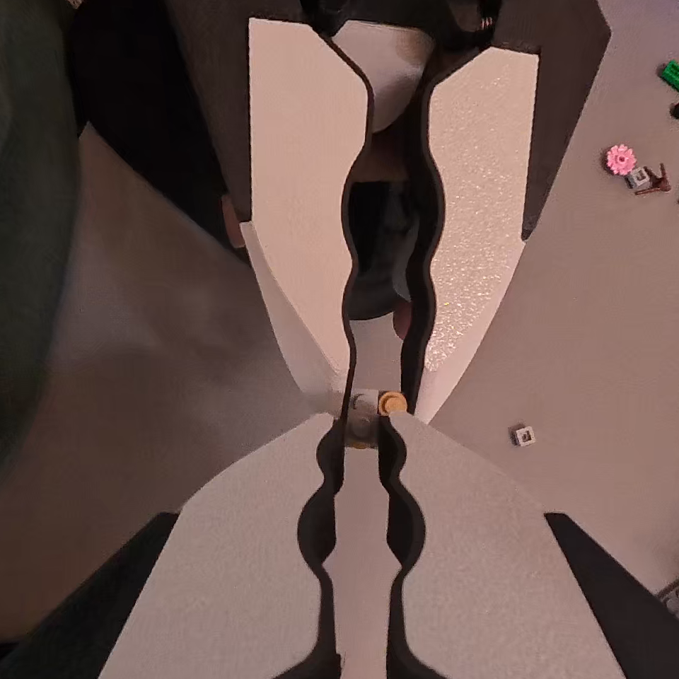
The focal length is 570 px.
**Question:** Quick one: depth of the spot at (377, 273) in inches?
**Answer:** 10.2

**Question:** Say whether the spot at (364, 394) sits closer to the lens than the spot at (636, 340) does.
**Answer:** yes

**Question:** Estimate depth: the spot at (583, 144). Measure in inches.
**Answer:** 12.2

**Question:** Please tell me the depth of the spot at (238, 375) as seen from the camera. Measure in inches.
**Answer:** 10.1

